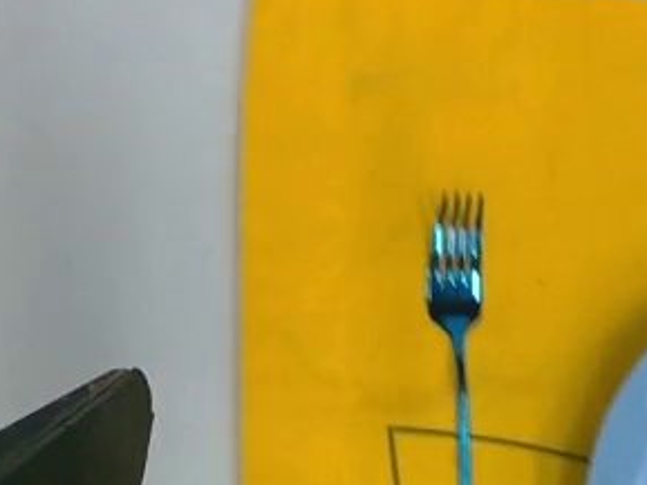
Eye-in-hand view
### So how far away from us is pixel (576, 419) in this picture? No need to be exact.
0.36 m

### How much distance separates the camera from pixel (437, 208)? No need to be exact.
0.37 m

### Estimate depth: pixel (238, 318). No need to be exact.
0.36 m

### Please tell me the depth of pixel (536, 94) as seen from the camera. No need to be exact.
0.39 m

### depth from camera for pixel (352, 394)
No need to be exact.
0.35 m

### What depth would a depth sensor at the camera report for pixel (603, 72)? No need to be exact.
0.40 m

